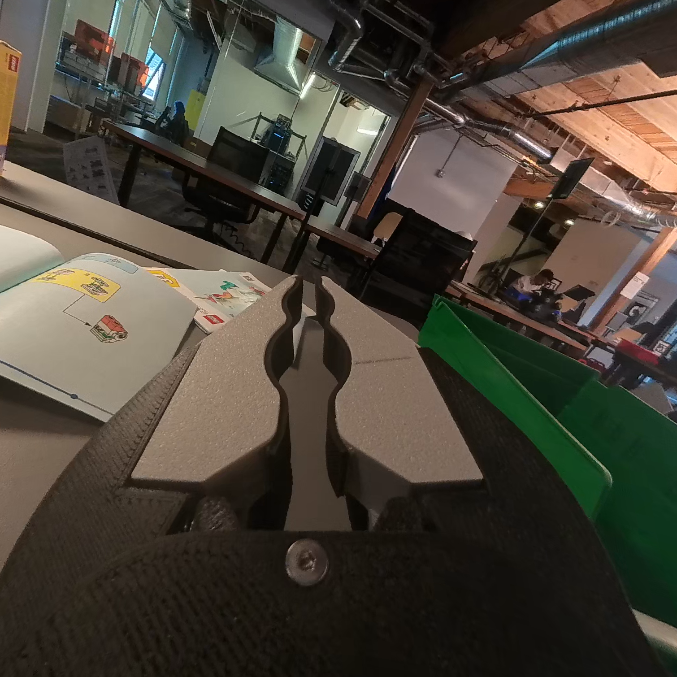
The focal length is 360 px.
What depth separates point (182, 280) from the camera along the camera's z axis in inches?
14.62

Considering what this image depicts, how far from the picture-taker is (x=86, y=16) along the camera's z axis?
159.26 inches

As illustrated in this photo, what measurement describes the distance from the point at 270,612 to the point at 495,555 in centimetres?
3.4

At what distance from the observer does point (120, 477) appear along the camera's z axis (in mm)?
64

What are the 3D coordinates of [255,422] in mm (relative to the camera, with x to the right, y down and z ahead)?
(-18, 17, 76)

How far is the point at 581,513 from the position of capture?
0.065 meters

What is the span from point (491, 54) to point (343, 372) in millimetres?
5447

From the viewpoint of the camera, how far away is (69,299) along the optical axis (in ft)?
0.722

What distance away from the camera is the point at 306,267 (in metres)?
4.192

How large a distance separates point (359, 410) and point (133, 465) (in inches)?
1.79

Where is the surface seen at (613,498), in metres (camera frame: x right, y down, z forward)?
(0.244, 0.142, 0.361)

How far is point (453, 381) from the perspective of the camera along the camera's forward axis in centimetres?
8.9

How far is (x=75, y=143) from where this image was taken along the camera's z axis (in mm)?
1876

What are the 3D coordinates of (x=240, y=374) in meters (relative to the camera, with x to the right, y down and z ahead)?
(-0.025, 0.008, 0.087)

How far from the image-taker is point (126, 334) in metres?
0.233

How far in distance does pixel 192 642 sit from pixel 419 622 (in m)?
0.028
